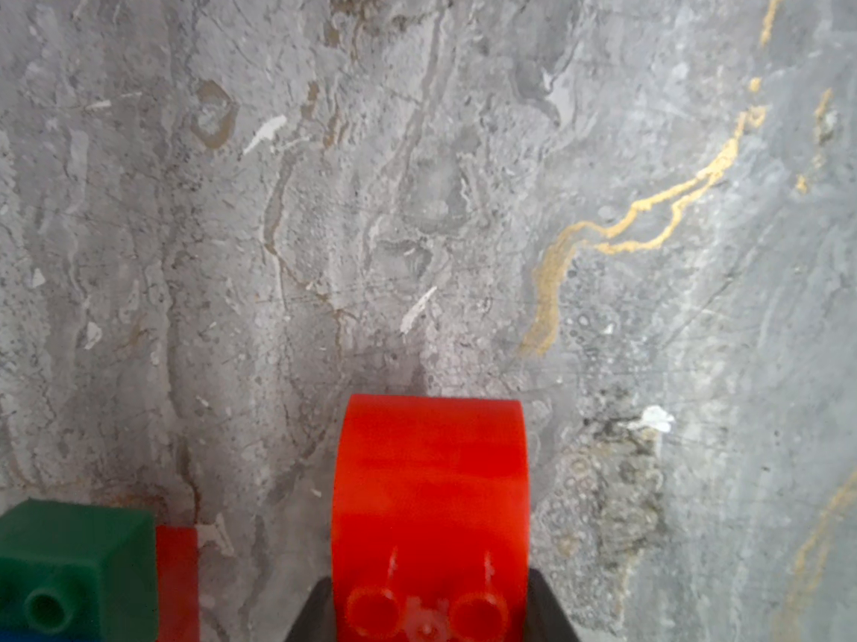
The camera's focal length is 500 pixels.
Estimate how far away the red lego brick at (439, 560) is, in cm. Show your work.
True size ≈ 3.1 cm
Edge pixels: (332, 557), (527, 564)
Size in pixels = √((527 − 332)² + (564 − 557)²) = 195 px
Distance from the camera = focal length × true size ÷ size in pixels = 500 × 3.1 ÷ 195 = 7.9 cm
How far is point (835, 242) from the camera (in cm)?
11.8
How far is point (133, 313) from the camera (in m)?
0.131
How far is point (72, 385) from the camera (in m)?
0.135
